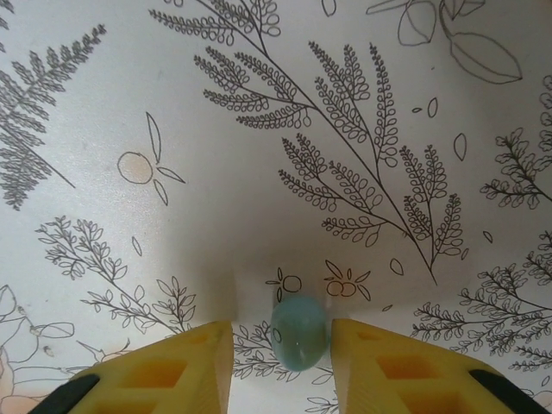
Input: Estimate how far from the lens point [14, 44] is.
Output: approx. 0.071 metres
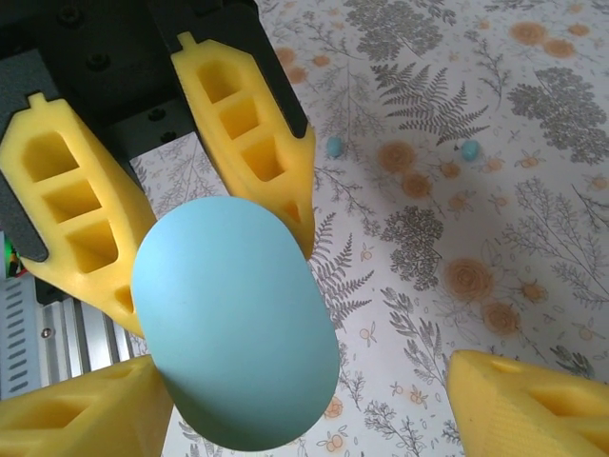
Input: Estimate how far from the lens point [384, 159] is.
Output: approx. 0.399 metres
